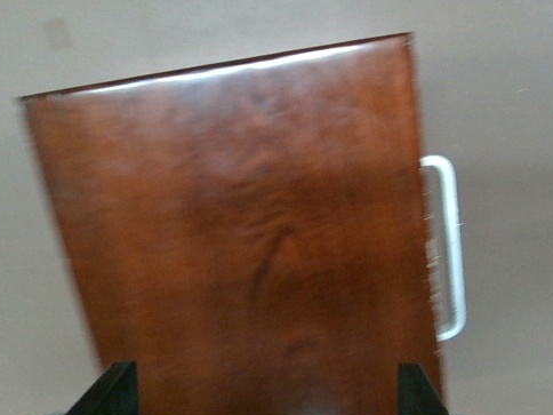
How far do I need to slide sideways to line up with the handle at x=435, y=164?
Right 170 mm.
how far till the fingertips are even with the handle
About 353 mm.
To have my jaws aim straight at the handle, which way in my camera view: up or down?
Up.
